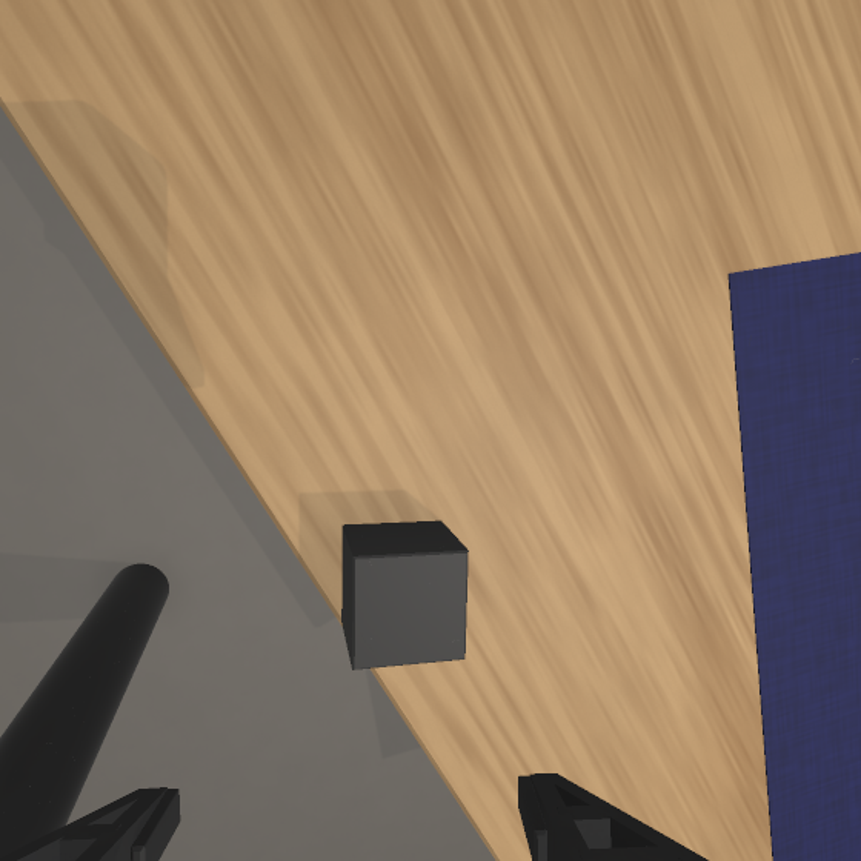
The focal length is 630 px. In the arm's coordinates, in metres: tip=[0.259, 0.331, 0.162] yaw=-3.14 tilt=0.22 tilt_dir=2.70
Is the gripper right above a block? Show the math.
Block: at (403, 594)
Going straight down, the gripper lands at: (309, 531)
Gap right in the picture ≈ 0.030 m
Gap up in the picture ≈ -0.013 m
Picture right, in the arm's axes = (cos(yaw), sin(yaw)) = (cos(-3.14), sin(-3.14)) = (-1.000, -0.002)
Picture up, in the arm's axes = (-sin(yaw), cos(yaw)) = (0.002, -1.000)
Move = gap right × picture right + gap up × picture up = 0.030 × (-1.000, -0.002) + (-0.013) × (0.002, -1.000) = (-0.030, 0.013) m
New position = tip + move = (0.259, 0.331) + (-0.030, 0.013) = (0.229, 0.344) m
Length of the move = √((-0.030)² + 0.013²) = 0.033 m
Lined up (within 0.02 m)? 0.033 ≥ 0.02, so no
